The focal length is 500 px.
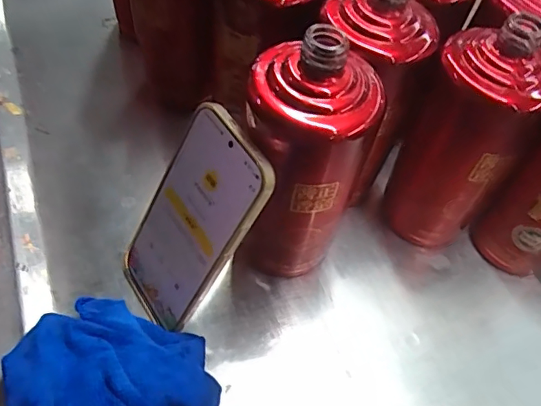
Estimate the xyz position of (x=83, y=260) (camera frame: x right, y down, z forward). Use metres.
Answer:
(-0.145, 0.044, 0.399)

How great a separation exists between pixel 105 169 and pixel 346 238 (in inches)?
8.75

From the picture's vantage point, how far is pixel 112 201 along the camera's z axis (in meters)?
0.433

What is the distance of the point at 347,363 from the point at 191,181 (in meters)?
0.177

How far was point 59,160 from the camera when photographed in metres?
0.460

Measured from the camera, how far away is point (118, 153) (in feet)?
1.533

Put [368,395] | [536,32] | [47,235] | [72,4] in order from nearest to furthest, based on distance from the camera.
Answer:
[536,32] → [368,395] → [47,235] → [72,4]

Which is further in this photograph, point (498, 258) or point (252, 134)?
point (498, 258)

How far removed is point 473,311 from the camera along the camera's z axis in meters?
0.400

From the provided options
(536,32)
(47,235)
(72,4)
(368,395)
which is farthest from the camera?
(72,4)

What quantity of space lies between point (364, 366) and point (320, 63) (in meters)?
0.225

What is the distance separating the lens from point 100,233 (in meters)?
0.415

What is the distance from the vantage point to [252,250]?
0.390 metres

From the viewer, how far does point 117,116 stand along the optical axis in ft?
1.615

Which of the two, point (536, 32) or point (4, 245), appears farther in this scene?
point (4, 245)

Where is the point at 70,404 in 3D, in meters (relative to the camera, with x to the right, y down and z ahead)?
(-0.117, 0.118, 0.302)

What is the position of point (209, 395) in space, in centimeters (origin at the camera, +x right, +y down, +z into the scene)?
(-4.0, 12.6, 33.1)

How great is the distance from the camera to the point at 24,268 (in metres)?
0.383

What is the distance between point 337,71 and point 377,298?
0.660 feet

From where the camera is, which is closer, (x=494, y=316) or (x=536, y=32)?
(x=536, y=32)

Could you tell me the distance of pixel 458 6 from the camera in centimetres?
38.2

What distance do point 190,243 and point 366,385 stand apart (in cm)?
16.6
